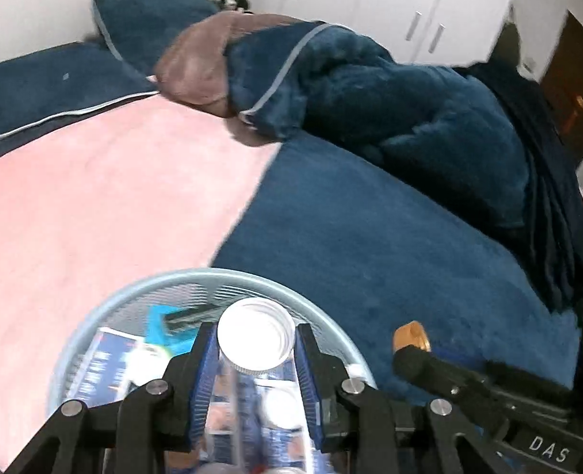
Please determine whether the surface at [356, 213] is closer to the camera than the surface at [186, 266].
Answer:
No
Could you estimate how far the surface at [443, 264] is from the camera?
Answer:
Around 0.510 m
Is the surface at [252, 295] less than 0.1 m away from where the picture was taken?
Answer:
No
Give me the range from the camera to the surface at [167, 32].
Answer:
Around 0.725 m
